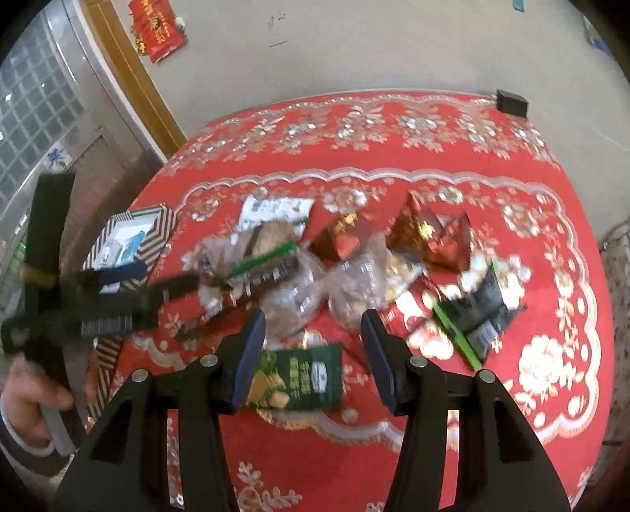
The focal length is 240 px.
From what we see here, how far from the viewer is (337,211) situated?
0.25 m

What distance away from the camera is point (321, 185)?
285 millimetres

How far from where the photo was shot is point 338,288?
0.571 feet

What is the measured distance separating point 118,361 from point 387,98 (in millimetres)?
635

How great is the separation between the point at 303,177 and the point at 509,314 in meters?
0.27

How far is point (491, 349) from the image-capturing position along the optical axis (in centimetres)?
13.6

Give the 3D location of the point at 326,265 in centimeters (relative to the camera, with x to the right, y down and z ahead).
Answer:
(1.1, 0.6, 18.4)

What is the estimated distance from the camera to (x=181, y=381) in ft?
0.21

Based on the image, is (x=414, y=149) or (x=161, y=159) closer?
(x=414, y=149)

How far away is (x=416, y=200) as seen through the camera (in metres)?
0.18

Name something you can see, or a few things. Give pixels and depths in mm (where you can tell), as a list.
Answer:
- red desk [428,469]
- green packet [303,378]: 158 mm

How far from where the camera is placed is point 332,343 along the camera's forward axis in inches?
6.70

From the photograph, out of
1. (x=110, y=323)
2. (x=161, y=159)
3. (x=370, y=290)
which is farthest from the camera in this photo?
(x=161, y=159)

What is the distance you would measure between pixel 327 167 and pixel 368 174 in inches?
2.29

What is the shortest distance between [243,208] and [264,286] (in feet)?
0.43

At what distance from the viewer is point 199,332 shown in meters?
0.21

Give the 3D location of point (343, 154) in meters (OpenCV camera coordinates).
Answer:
(0.043, -0.142, 0.312)

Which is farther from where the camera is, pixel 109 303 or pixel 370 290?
pixel 370 290
